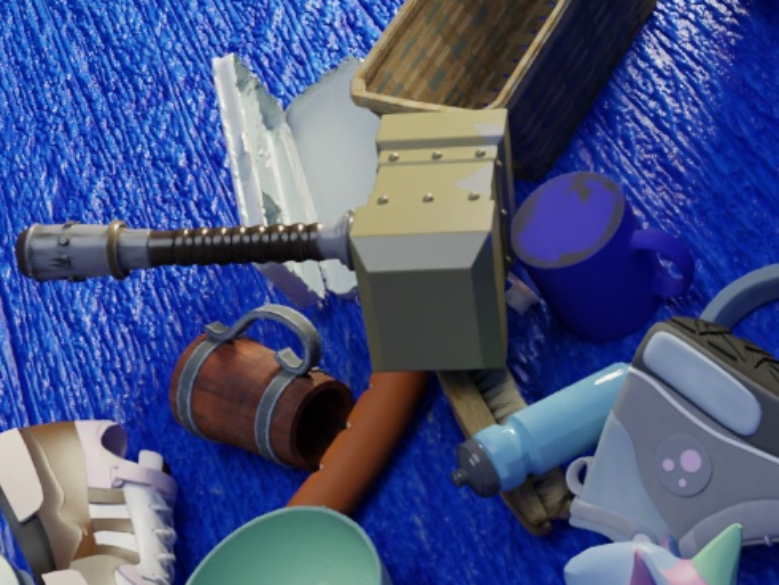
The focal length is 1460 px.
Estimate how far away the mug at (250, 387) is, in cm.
101.4
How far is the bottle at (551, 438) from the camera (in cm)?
87.4
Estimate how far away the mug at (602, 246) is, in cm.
95.6
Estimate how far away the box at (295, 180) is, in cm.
110.1
